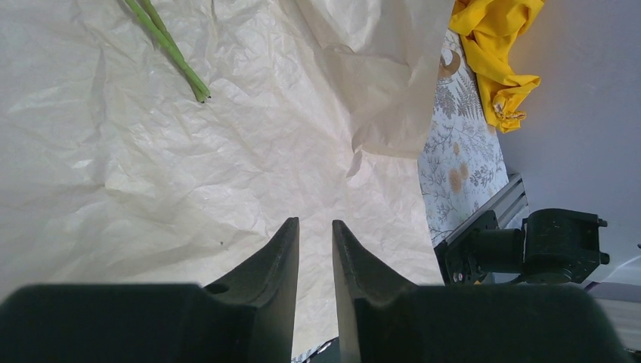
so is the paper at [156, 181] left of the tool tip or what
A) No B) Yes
B)
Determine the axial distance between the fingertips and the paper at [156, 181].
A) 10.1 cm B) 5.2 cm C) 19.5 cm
B)
